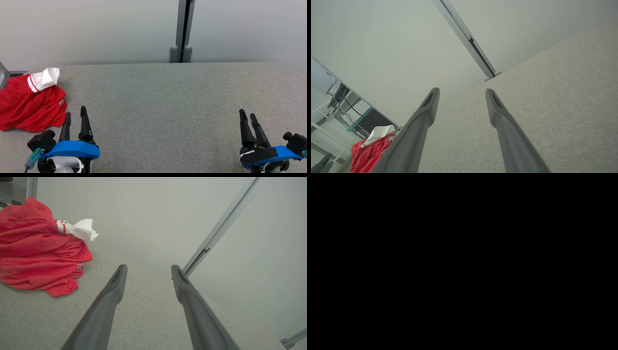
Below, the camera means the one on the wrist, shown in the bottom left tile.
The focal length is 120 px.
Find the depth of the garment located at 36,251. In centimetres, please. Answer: 20.1 centimetres
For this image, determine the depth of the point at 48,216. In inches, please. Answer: 8.4 inches
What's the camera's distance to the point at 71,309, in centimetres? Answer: 20.3 centimetres
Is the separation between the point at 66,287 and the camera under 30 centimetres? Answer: yes
